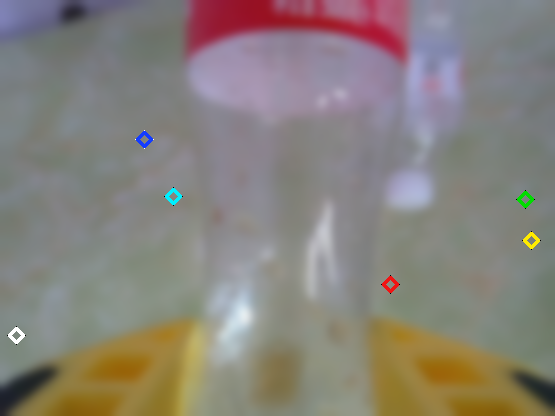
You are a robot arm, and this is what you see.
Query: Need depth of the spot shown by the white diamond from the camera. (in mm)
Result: About 246 millimeters.
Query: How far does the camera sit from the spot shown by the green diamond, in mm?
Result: About 280 millimeters.
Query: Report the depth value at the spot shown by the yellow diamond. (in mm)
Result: About 271 millimeters.
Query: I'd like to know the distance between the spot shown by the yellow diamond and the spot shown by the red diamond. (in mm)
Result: About 122 millimeters.
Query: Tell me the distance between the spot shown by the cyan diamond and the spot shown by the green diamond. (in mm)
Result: About 290 millimeters.
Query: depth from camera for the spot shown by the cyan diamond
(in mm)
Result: About 276 millimeters.
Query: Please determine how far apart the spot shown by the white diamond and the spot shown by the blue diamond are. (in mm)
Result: About 175 millimeters.
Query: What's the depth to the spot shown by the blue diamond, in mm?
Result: About 288 millimeters.
